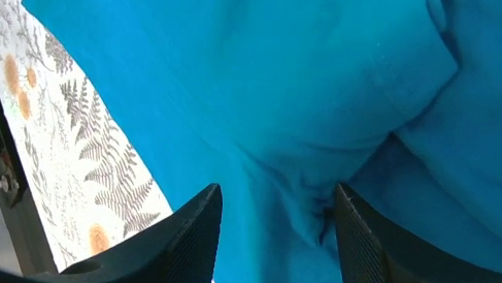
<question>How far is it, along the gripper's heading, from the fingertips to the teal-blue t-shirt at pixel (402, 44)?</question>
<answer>0.9 inches.</answer>
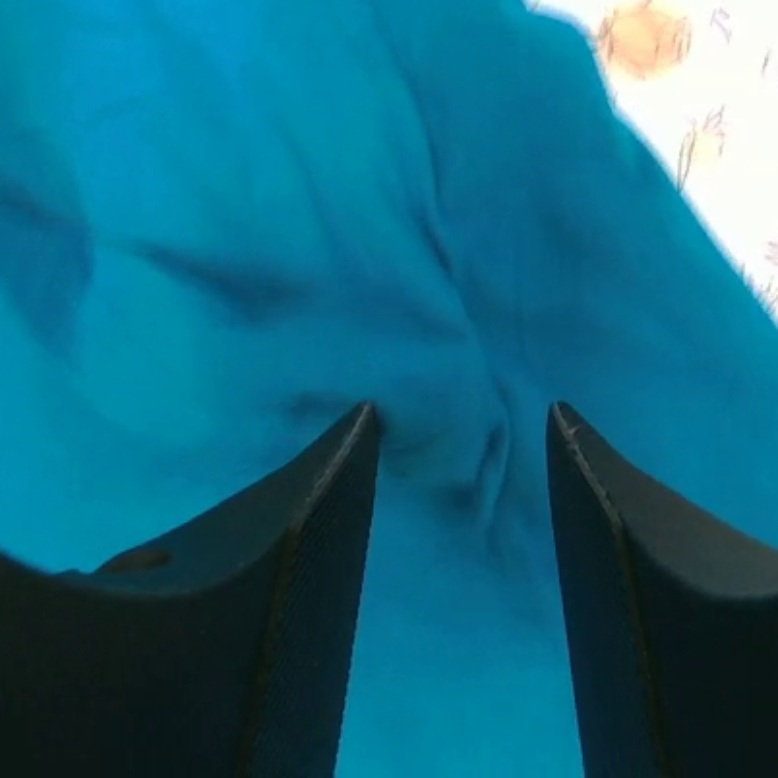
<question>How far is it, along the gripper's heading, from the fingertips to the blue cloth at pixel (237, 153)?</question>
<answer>2.8 inches.</answer>
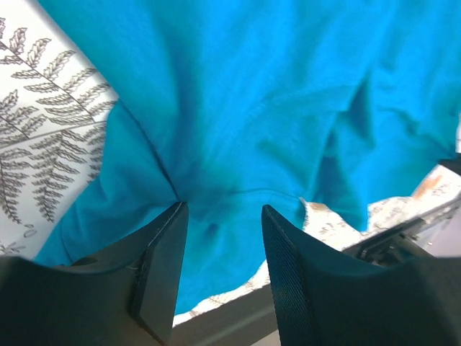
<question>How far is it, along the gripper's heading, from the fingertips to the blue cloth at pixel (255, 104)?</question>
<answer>1.2 inches.</answer>
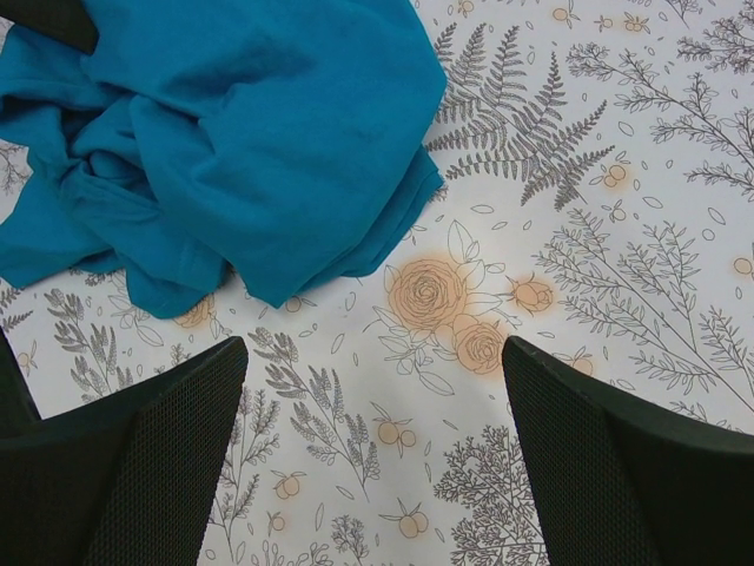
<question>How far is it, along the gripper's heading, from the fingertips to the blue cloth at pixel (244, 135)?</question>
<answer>3.8 inches.</answer>
